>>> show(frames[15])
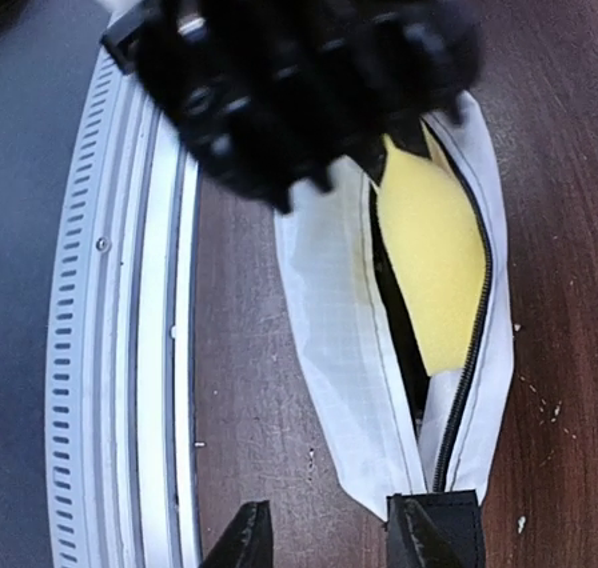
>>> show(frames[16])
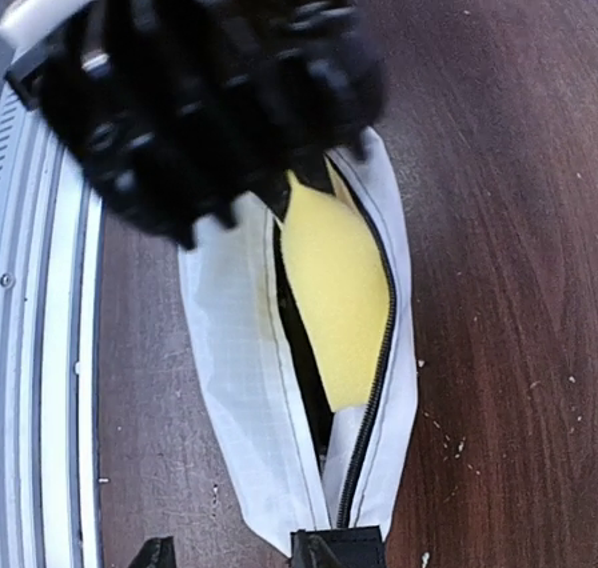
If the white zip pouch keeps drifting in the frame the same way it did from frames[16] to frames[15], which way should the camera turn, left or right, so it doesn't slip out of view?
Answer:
Right
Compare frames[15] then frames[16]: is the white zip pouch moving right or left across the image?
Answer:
Left
